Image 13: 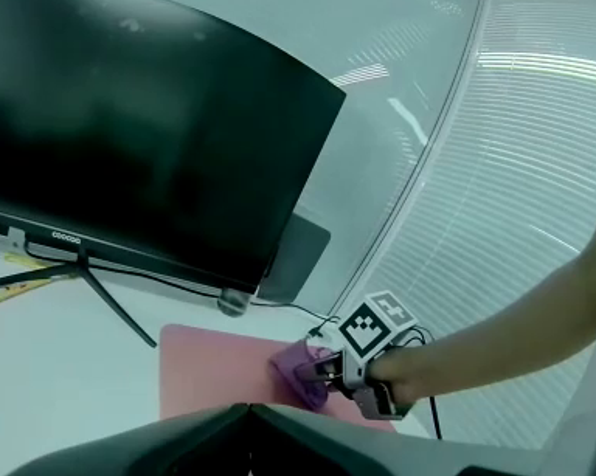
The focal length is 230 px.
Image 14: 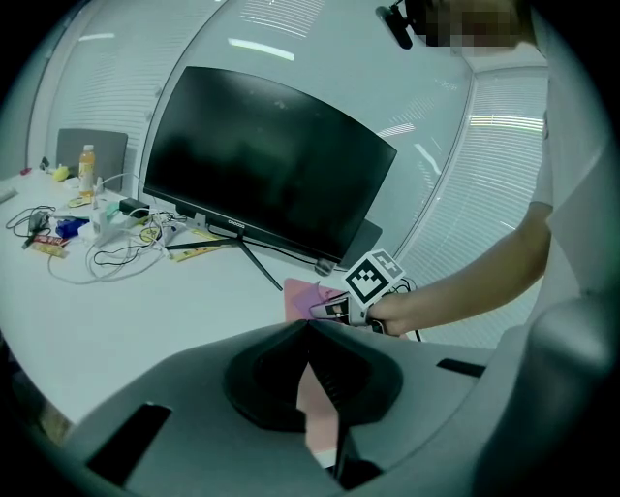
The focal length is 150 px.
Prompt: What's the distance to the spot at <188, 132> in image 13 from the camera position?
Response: It's roughly 28.6cm from the lens.

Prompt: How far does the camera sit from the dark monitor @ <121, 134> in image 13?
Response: Roughly 24.6cm from the viewpoint.

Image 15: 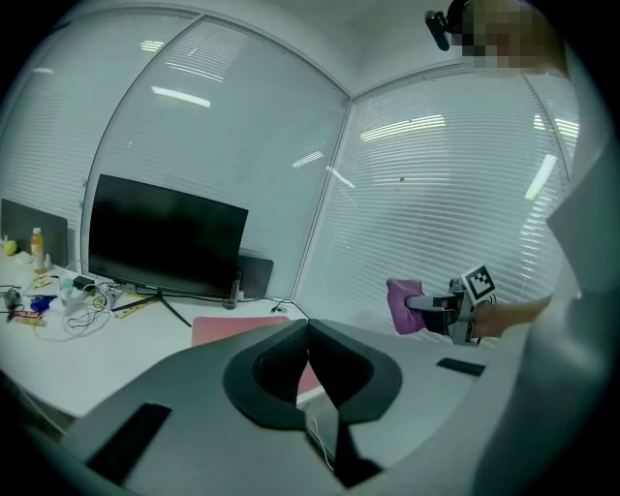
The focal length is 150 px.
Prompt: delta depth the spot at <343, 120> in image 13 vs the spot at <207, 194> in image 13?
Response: Just about 29.7cm.

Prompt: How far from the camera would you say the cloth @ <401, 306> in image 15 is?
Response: About 26.9cm.

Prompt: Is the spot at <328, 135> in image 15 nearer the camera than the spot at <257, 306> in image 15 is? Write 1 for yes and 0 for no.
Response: 0

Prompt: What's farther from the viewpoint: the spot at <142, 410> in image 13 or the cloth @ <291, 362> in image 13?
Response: The cloth @ <291, 362> in image 13 lies farther out.

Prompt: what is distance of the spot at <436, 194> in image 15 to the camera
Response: Maybe 44.0cm.

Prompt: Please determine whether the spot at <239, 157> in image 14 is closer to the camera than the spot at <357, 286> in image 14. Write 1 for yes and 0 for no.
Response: 0

